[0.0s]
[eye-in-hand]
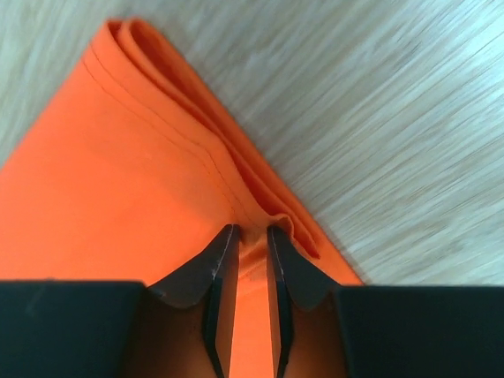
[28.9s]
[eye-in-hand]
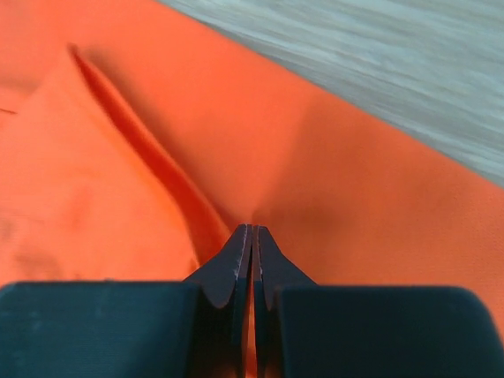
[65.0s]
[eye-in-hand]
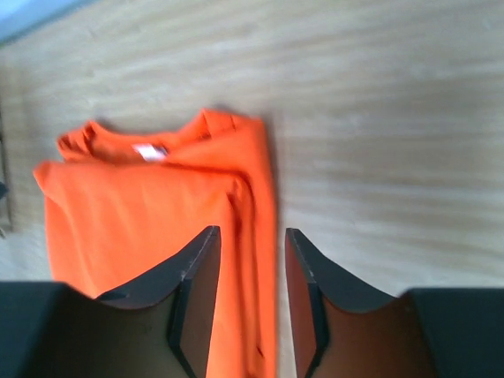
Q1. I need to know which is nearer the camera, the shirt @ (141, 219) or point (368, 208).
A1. Point (368, 208), I think.

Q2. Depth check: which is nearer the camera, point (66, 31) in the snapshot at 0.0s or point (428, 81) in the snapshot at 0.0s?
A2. Point (428, 81) in the snapshot at 0.0s is in front.

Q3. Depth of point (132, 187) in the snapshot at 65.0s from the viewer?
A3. Approximately 238 millimetres.

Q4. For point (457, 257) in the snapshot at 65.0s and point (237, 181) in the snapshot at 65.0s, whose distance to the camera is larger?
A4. Looks like point (237, 181) in the snapshot at 65.0s.

